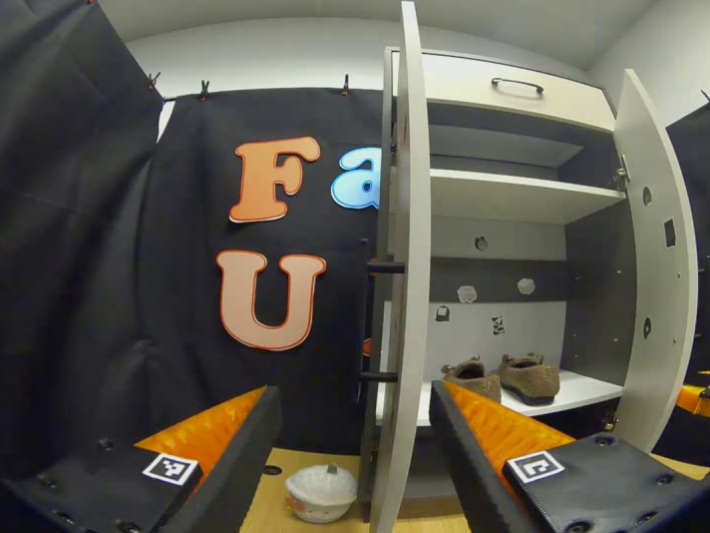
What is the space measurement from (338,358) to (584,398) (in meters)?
0.629

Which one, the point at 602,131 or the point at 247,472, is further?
the point at 602,131

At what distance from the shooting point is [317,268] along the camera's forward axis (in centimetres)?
86.9

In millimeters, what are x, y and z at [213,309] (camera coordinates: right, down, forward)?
(-416, 152, 874)

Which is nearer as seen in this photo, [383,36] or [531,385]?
[531,385]

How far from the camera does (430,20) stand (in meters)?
1.761

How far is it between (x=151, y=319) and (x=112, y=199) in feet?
1.381

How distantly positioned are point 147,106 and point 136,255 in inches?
24.53

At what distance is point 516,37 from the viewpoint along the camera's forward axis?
1.716m

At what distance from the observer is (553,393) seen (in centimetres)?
42.4

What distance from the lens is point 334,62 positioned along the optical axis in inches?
65.62

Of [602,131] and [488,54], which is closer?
[602,131]

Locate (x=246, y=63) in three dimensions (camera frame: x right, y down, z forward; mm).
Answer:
(-745, -1556, 1666)

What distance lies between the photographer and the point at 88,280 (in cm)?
62.1

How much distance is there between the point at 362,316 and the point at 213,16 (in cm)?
297.9

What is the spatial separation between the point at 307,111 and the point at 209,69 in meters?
1.448

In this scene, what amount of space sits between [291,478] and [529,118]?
2.947 ft

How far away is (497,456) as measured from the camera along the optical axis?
0.266ft

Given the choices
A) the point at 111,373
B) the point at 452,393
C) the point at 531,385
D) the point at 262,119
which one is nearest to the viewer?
the point at 452,393

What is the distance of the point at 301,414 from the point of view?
33.13 inches

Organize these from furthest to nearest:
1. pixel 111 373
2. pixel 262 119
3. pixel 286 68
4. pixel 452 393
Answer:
pixel 286 68, pixel 262 119, pixel 111 373, pixel 452 393

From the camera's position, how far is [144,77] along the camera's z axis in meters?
0.771

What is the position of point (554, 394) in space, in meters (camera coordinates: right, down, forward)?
(0.337, 0.255, 0.424)
